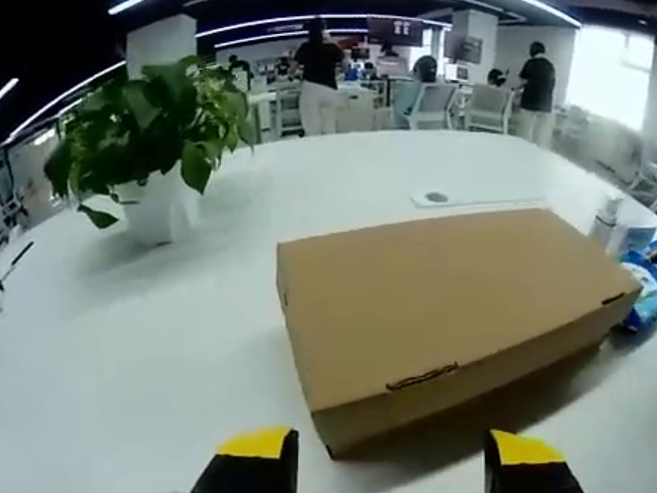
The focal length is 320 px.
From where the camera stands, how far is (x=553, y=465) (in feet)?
0.177

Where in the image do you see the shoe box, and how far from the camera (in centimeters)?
[444,303], 18.5 centimeters

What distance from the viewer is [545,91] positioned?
8.280 feet

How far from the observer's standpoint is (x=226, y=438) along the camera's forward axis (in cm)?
20.9

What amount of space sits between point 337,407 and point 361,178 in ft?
1.776

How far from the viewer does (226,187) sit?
0.668 m

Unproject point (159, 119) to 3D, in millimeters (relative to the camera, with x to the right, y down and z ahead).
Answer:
(-238, -177, 359)

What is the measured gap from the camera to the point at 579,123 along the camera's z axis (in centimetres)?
313.1

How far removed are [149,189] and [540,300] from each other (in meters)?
0.506

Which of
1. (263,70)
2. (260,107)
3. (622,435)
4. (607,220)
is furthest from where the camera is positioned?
(263,70)

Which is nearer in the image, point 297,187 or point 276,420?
point 276,420

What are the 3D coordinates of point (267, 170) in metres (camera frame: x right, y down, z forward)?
(-0.152, -0.186, 0.737)

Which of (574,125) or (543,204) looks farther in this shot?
(574,125)

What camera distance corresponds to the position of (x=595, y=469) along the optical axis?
126mm

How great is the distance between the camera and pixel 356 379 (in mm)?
147

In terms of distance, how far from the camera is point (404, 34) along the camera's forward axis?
2614mm

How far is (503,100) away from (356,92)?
4.911 feet

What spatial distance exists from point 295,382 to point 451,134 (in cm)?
100.7

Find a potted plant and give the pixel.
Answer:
[154, 140]
